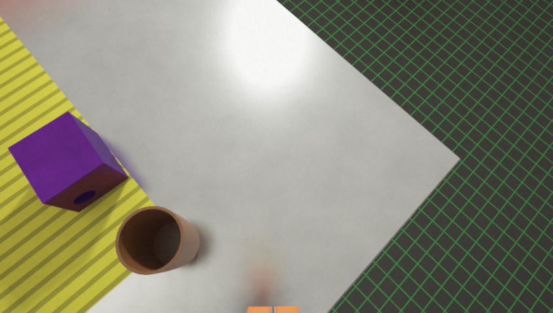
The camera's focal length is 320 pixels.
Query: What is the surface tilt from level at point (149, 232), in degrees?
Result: 87
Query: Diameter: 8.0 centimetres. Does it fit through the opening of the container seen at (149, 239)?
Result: No
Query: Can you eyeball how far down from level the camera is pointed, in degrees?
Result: 72
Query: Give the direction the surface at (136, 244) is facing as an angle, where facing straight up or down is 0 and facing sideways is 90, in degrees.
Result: 89
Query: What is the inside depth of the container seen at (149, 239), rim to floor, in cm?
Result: 7.8
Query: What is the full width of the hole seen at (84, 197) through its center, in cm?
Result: 2.1
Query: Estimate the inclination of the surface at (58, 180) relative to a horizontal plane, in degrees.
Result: 0
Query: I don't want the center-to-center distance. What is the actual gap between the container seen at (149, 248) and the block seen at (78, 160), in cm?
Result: 6.3
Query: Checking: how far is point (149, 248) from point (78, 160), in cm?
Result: 10.6
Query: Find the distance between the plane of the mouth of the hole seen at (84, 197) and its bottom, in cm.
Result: 0.6
